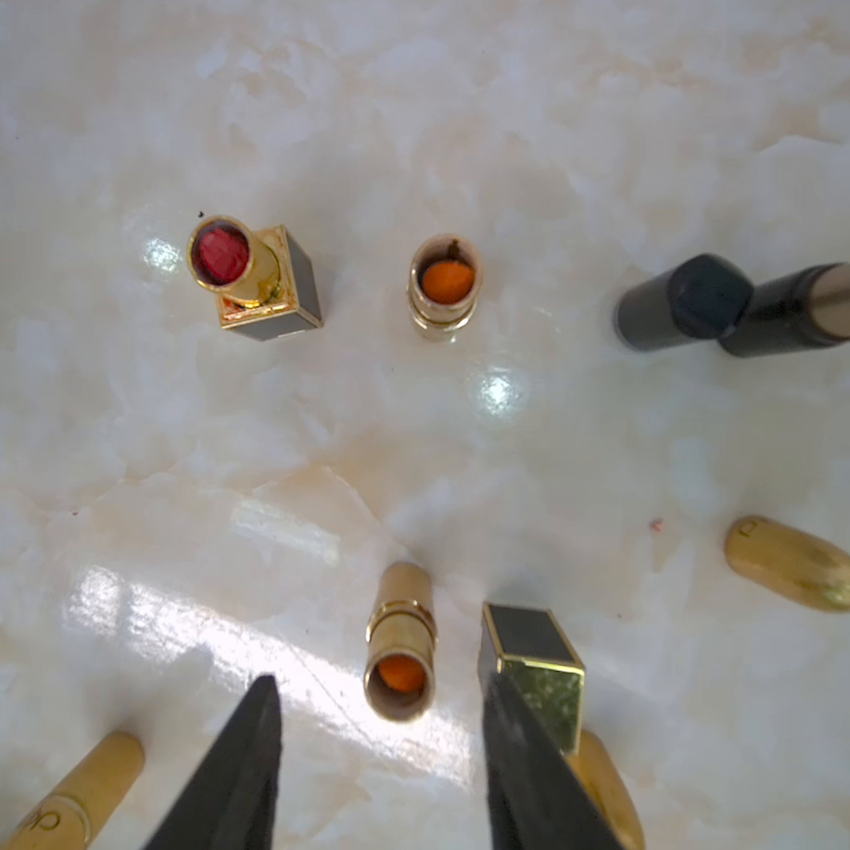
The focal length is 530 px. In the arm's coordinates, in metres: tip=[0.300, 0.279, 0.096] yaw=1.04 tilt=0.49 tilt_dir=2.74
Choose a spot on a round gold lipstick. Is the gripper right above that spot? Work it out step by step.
Round gold lipstick: at (398, 654)
Where the gripper would land: (393, 641)
Offset right in the picture ≈ 0.001 m
Offset up in the picture ≈ -0.002 m
Picture right, in the arm's axes = (cos(yaw), sin(yaw)) = (cos(1.04), sin(1.04)) = (0.506, 0.862)
Picture up, in the arm's axes = (-sin(yaw), cos(yaw)) = (-0.862, 0.506)
Move = offset right * picture right + offset up * picture up = 0.001 * (0.506, 0.862) + (-0.002) * (-0.862, 0.506) = (0.002, 0.000) m
Target = tip + move = (0.300, 0.279) + (0.002, 0.000) = (0.302, 0.279) m
Distance to move = sqrt(0.002^2 + 0.000^2) = 0.002 m
Lined up (within 0.02 m)? 0.002 < 0.02, so yes
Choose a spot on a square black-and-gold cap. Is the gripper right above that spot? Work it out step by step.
Square black-and-gold cap: at (530, 661)
Where the gripper would land: (393, 641)
Offset right in the picture ≈ 0.036 m
Offset up in the picture ≈ -0.009 m
Picture right, in the arm's axes = (cos(yaw), sin(yaw)) = (cos(1.04), sin(1.04)) = (0.506, 0.862)
Picture up, in the arm's axes = (-sin(yaw), cos(yaw)) = (-0.862, 0.506)
Move = offset right * picture right + offset up * picture up = 0.036 * (0.506, 0.862) + (-0.009) * (-0.862, 0.506) = (0.026, 0.026) m
Target = tip + move = (0.300, 0.279) + (0.026, 0.026) = (0.326, 0.305) m
Distance to move = sqrt(0.026^2 + 0.026^2) = 0.037 m
Lined up (within 0.02 m)? 0.037 >= 0.02, so no
